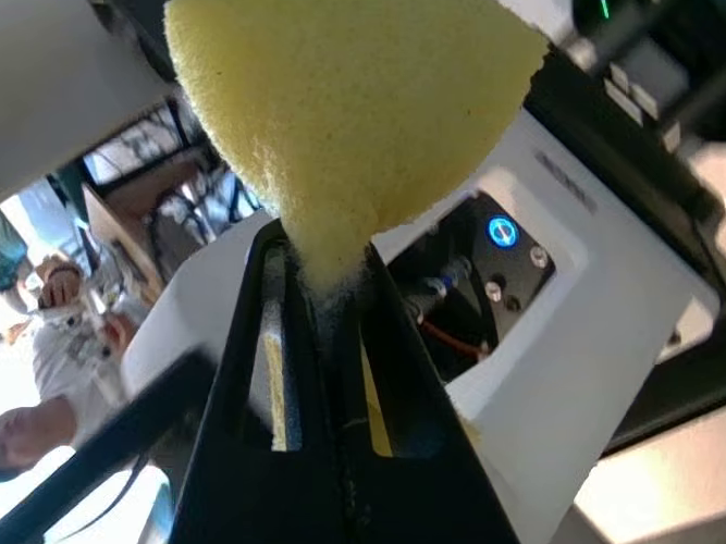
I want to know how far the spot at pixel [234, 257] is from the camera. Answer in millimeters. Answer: 215 millimeters
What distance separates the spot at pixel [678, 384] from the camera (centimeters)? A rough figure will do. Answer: 39 centimeters
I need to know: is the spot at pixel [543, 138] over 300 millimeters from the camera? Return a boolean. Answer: True
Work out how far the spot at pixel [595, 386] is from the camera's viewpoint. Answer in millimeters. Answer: 310 millimeters
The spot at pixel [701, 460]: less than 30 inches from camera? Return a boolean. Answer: True
